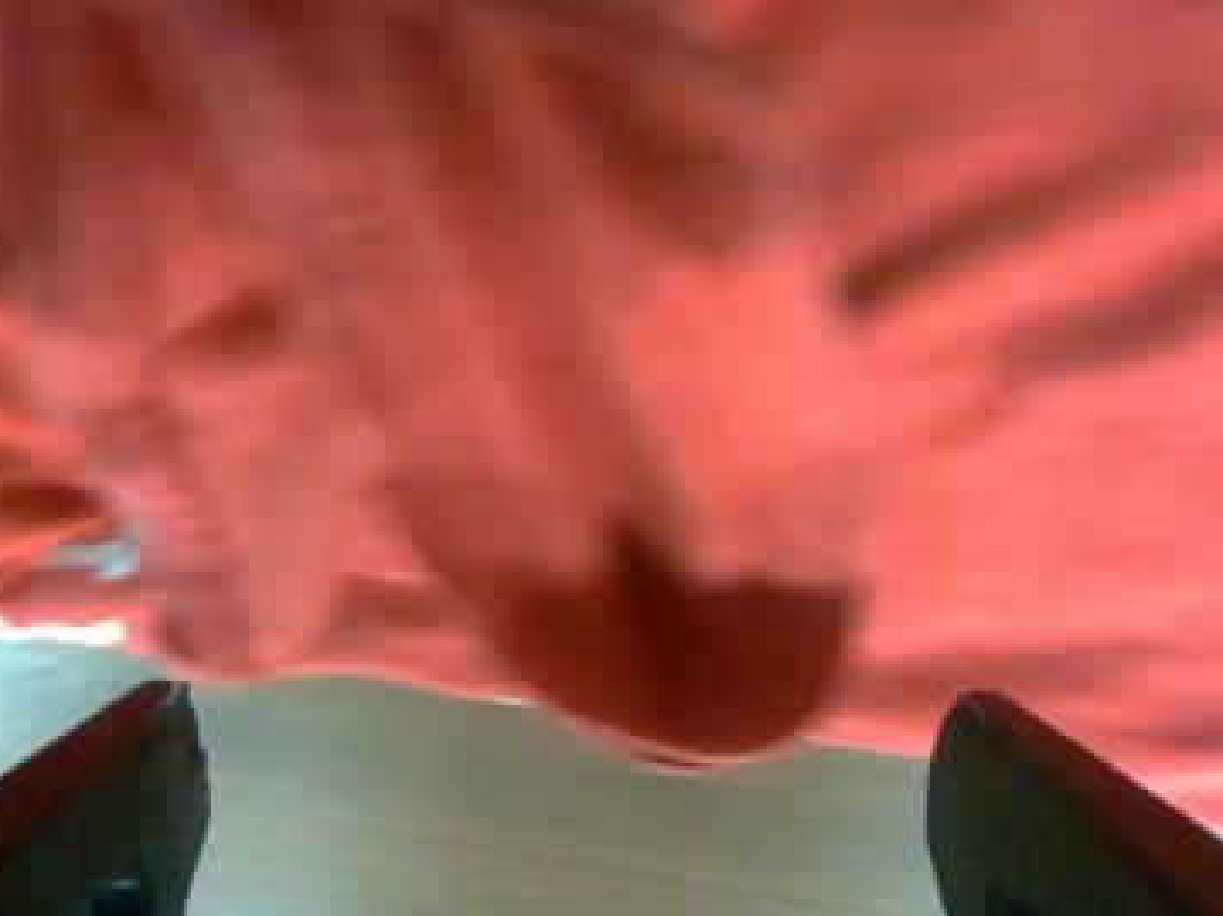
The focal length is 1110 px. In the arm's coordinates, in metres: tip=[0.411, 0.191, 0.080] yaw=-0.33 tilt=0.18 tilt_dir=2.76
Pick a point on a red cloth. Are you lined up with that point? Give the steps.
Red cloth: pixel (815, 396)
Going straight down, the gripper lands at: (666, 354)
Error right in the image ~ 0.022 m
Error up in the image ~ -0.004 m
Image right, in the arm's axes = (cos(yaw), sin(yaw)) = (cos(-0.33), sin(-0.33)) = (0.946, -0.324)
Image up, in the arm's axes = (-sin(yaw), cos(yaw)) = (0.324, 0.946)
Move = error right * image right + error up * image up = 0.022 * (0.946, -0.324) + (-0.004) * (0.324, 0.946) = (0.020, -0.011) m
New position = tip + move = (0.411, 0.191) + (0.020, -0.011) = (0.431, 0.180) m
Length of the move = sqrt(0.020**2 + (-0.011)**2) = 0.023 m
Lined up (within 0.02 m)? 0.023 >= 0.02, so no
